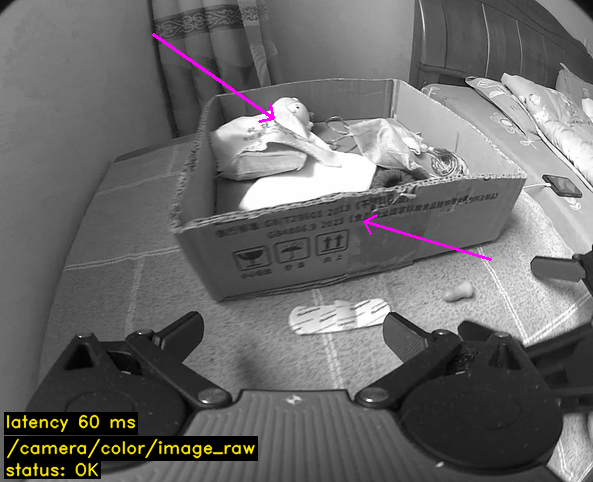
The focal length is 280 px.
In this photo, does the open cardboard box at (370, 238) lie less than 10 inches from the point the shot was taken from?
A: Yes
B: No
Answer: A
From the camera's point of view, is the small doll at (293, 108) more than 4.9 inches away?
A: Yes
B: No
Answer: A
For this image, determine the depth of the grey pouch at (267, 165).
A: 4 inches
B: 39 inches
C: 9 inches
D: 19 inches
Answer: C
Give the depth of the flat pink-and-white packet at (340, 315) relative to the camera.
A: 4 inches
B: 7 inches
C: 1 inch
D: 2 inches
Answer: B
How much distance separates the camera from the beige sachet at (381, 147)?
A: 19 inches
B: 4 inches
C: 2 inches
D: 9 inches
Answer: D
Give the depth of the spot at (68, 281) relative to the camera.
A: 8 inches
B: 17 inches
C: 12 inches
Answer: A
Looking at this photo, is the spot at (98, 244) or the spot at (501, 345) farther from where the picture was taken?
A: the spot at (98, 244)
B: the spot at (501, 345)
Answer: A
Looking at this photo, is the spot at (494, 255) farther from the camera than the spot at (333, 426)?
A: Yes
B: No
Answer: A
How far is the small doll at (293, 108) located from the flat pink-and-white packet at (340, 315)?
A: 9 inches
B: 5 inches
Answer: A
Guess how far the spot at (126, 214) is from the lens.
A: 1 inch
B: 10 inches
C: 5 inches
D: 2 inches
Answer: B
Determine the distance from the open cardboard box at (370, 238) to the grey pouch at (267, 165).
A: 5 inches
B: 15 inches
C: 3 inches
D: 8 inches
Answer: A
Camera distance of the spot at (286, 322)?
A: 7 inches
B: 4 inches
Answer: A
